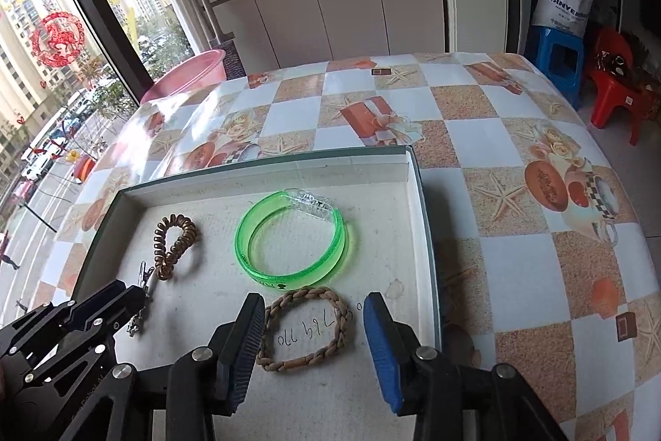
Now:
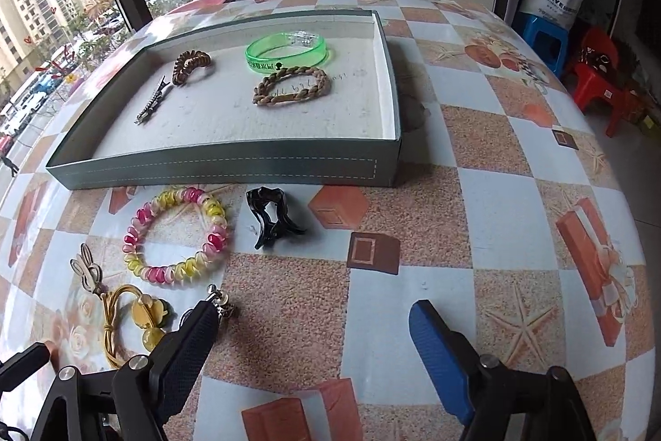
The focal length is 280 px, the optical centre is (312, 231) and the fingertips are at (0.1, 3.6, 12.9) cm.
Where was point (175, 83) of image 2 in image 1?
[160, 278]
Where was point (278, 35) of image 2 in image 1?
[278, 195]
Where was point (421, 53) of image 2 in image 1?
[474, 209]
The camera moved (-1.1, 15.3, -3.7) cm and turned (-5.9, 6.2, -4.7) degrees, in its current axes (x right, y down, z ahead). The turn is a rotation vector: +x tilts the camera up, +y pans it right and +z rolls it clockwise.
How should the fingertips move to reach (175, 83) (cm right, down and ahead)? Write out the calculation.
Same point in image 1: (160, 278)
Lens distortion: too large to triangulate
Depth ≈ 22.6 cm
Right of the camera ≈ -13.6 cm
Down from the camera ≈ -14.7 cm
Offset = (right, down, depth) − fingertips = (-13.6, -14.7, 22.6) − (0.1, 3.6, 12.9) = (-13.7, -18.3, 9.7) cm
Is that point where the fingertips would close? no
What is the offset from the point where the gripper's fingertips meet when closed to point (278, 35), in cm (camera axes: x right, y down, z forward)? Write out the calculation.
Same point in image 1: (278, 195)
Lens distortion: too large to triangulate
Depth ≈ 23.5 cm
Right of the camera ≈ -3.5 cm
Down from the camera ≈ -20.1 cm
Offset = (right, down, depth) − fingertips = (-3.5, -20.1, 23.5) − (0.1, 3.6, 12.9) = (-3.6, -23.7, 10.6) cm
Is that point where the fingertips would close? no
